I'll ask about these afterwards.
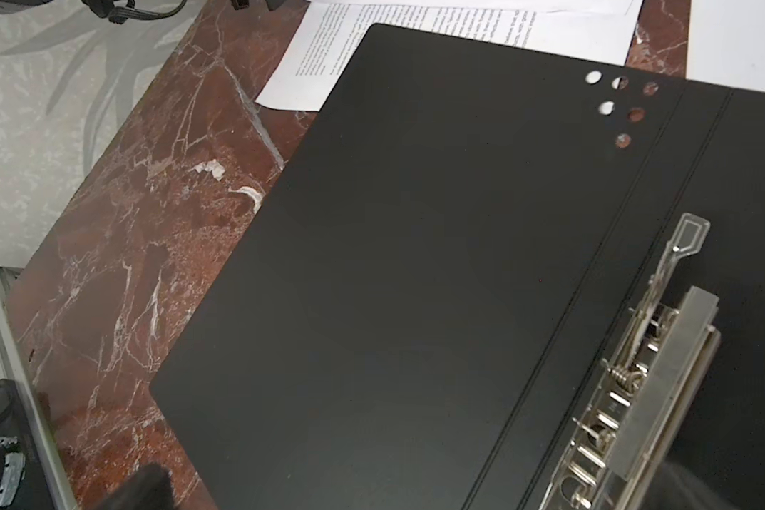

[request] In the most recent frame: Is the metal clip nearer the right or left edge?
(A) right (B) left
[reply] A
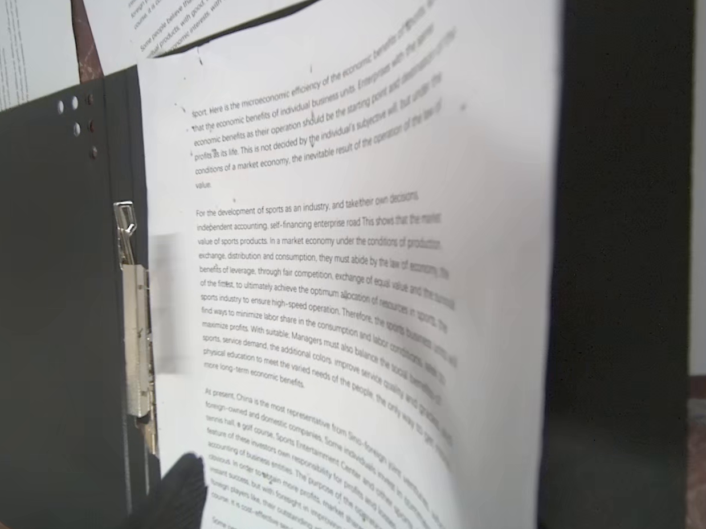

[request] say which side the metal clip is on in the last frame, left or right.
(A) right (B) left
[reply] B
